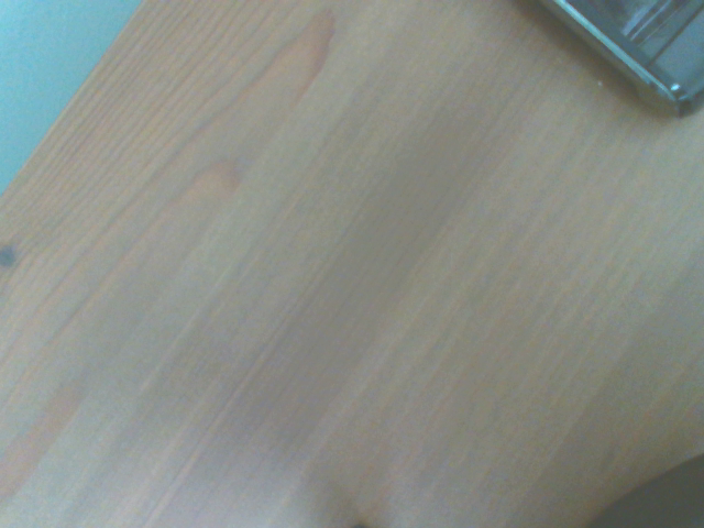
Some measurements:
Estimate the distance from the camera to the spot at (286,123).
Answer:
152 millimetres.
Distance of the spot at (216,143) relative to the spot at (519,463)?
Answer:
98 millimetres.
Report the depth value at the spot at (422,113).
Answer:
152 millimetres.
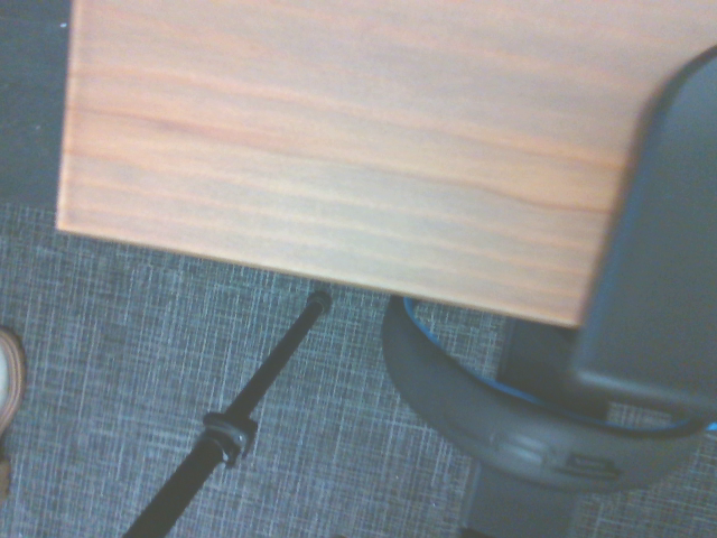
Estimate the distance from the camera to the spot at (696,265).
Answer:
131 millimetres.
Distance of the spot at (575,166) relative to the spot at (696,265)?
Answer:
29 millimetres.
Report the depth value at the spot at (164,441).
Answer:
960 millimetres.
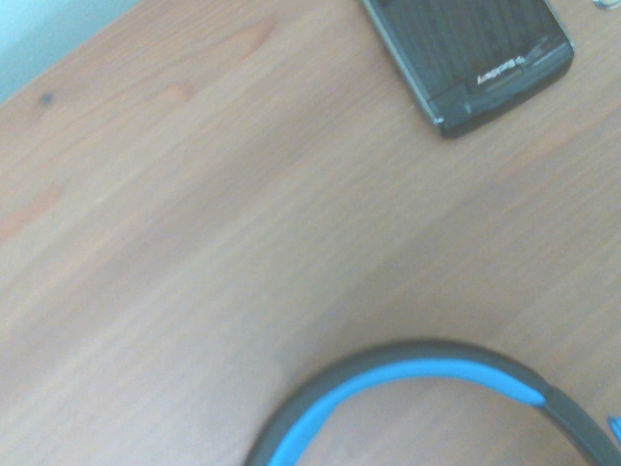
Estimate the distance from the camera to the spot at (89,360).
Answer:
259 millimetres.
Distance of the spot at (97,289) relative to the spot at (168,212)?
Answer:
38 millimetres.
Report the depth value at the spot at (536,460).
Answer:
250 millimetres.
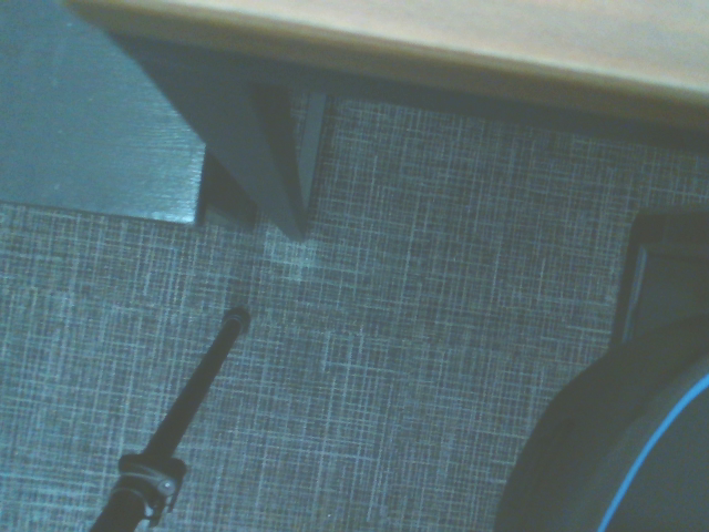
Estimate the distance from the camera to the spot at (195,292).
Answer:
813 millimetres.
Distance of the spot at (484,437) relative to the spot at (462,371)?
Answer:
86 millimetres.
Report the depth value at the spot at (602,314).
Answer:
846 millimetres.
